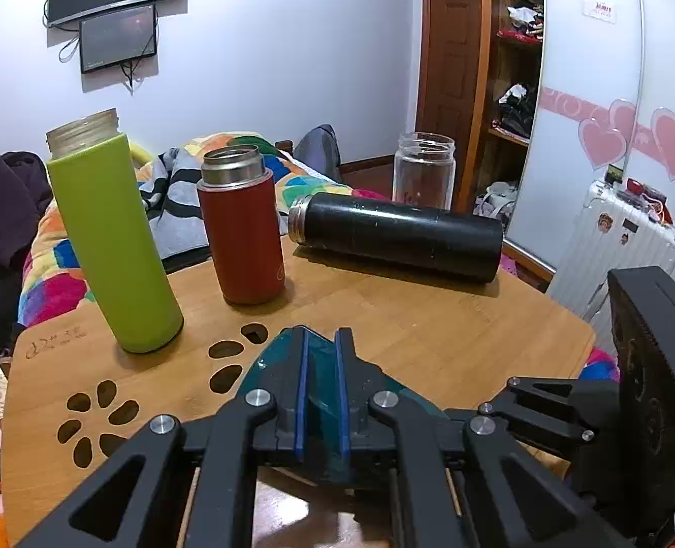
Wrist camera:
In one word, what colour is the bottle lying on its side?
Black
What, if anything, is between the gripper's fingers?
A shiny teal object that looks like a cup is between the gripper's fingers.
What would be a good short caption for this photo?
A robot gripper works at a small wooden table with several open bottles in a bedroom.
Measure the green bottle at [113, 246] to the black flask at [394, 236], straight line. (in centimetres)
The distance separating the green bottle at [113, 246] and the black flask at [394, 236] is roughly 22.7 centimeters.
